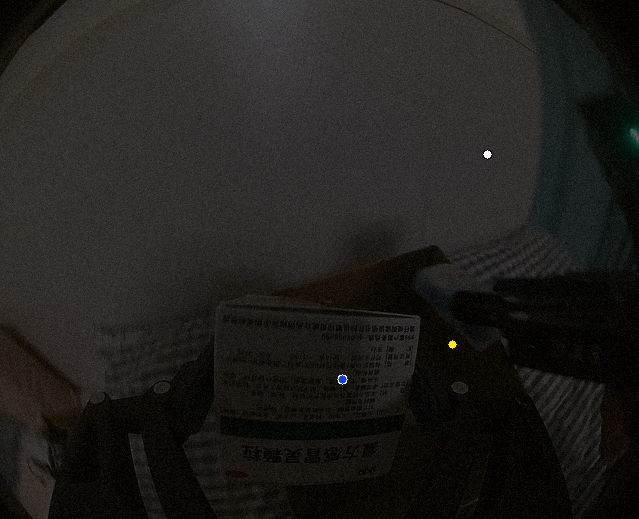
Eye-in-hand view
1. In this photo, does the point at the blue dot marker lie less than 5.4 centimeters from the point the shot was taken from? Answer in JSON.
{"estimate": false}
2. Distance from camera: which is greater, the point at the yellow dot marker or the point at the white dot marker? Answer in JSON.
{"estimate": "point at the white dot marker"}
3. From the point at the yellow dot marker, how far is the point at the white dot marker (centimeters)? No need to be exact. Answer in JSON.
{"estimate_cm": 28}
